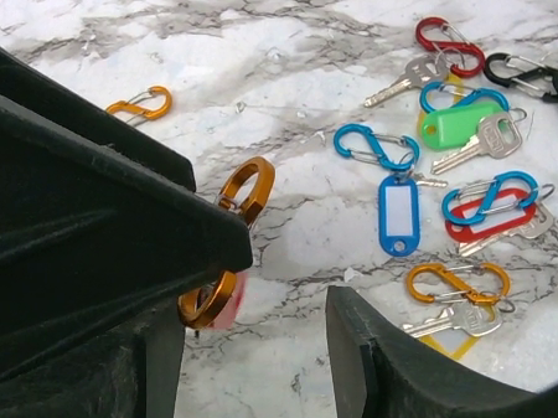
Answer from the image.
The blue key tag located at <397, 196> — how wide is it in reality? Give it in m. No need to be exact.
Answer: 0.02m
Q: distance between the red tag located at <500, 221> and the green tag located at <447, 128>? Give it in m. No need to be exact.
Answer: 0.06m
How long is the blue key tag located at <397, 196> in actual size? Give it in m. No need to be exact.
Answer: 0.05m
